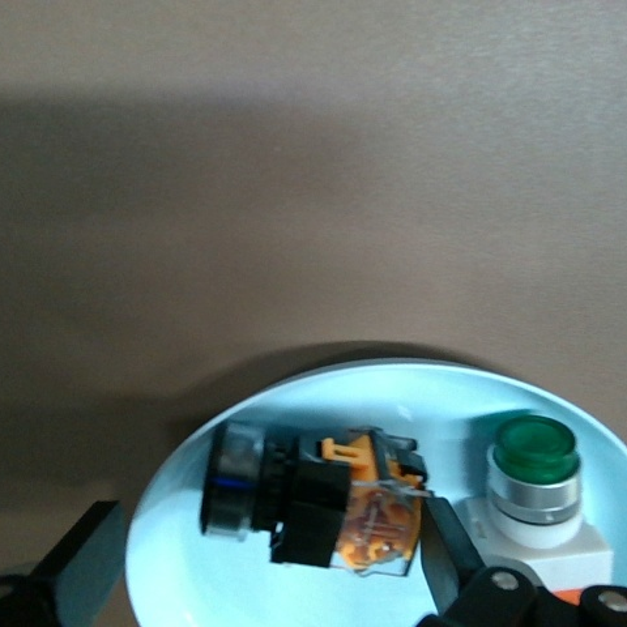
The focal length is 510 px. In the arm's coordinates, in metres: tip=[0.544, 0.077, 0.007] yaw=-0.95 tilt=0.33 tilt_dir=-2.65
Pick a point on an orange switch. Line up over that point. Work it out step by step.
Orange switch: pixel (315, 502)
Spot straight below the gripper: (274, 510)
Error right in the picture ~ 0.013 m
Error up in the picture ~ 0.022 m
Picture right, in the arm's axes = (cos(yaw), sin(yaw)) = (cos(-0.95), sin(-0.95)) = (0.582, -0.813)
Picture up, in the arm's axes = (-sin(yaw), cos(yaw)) = (0.813, 0.582)
Move = error right * picture right + error up * picture up = 0.013 * (0.582, -0.813) + 0.022 * (0.813, 0.582) = (0.025, 0.002) m
Target = tip + move = (0.544, 0.077) + (0.025, 0.002) = (0.569, 0.079) m
Length of the move = sqrt(0.025**2 + 0.002**2) = 0.025 m
Lined up to begin with (within 0.02 m)? 0.025 >= 0.02, so no
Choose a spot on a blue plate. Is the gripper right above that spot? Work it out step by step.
Blue plate: pixel (614, 457)
Spot straight below the gripper: (274, 510)
Error right in the picture ~ 0.105 m
Error up in the picture ~ 0.021 m
Picture right, in the arm's axes = (cos(yaw), sin(yaw)) = (cos(-0.95), sin(-0.95)) = (0.582, -0.813)
Picture up, in the arm's axes = (-sin(yaw), cos(yaw)) = (0.813, 0.582)
Move = error right * picture right + error up * picture up = 0.105 * (0.582, -0.813) + 0.021 * (0.813, 0.582) = (0.078, -0.073) m
Target = tip + move = (0.544, 0.077) + (0.078, -0.073) = (0.622, 0.004) m
Length of the move = sqrt(0.078**2 + (-0.073)**2) = 0.107 m
Lined up (within 0.02 m)? 0.107 >= 0.02, so no
